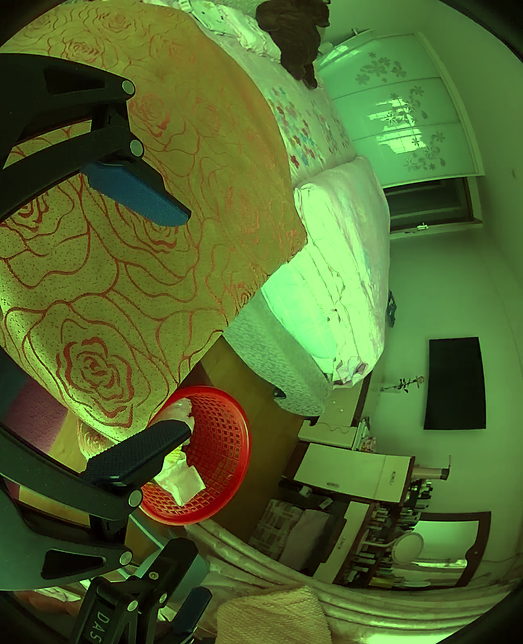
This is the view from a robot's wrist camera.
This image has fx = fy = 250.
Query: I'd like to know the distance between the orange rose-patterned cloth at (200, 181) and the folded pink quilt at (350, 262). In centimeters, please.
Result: about 62.0 cm
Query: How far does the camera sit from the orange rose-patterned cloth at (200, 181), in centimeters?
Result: about 24.2 cm
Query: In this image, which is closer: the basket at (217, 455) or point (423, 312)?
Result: the basket at (217, 455)
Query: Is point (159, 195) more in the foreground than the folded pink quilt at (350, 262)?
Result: yes
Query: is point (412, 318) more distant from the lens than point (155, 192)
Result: yes
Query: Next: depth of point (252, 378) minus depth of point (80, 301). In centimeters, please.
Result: about 103.3 cm
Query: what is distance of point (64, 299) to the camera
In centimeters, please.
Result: about 14.1 cm
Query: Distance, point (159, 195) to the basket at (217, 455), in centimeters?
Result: about 39.7 cm
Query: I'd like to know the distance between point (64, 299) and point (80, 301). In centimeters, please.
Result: about 1.3 cm
